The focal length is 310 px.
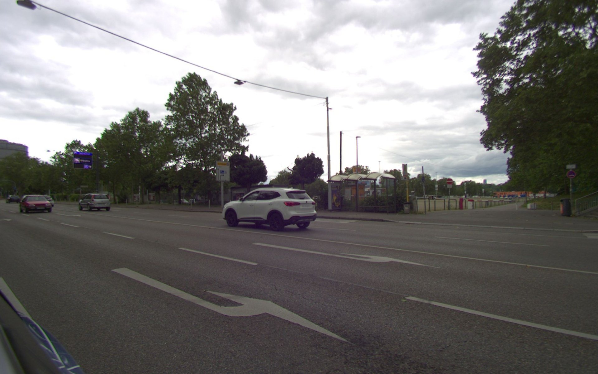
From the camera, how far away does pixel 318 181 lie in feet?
83.4

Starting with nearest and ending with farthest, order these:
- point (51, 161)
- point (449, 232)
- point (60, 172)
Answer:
point (449, 232) → point (60, 172) → point (51, 161)

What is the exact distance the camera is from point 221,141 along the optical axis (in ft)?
112

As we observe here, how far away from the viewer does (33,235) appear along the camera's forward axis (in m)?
11.4

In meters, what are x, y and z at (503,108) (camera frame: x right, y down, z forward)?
(13.64, -4.88, 20.26)

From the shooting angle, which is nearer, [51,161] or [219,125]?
[219,125]

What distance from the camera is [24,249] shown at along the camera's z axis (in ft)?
27.2

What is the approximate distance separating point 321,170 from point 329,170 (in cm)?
244

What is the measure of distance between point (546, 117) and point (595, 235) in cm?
1213

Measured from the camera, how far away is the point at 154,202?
4540 centimetres

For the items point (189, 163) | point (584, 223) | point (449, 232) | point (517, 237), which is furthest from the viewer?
point (189, 163)

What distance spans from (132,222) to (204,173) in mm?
19758

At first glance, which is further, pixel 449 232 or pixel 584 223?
pixel 584 223

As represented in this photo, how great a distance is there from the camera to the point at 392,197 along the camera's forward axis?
22.0m

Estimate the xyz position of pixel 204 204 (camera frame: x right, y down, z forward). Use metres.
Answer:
(-10.81, 2.22, 37.54)

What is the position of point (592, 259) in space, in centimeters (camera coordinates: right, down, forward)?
(632, 151, 659)

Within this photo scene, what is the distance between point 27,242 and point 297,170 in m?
19.6

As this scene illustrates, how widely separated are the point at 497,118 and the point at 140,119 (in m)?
43.5

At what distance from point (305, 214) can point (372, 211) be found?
13306 mm

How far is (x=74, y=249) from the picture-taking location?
8.15 metres

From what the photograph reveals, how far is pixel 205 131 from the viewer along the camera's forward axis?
109 ft

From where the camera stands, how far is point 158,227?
43.6 feet

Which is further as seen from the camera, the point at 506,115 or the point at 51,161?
the point at 51,161
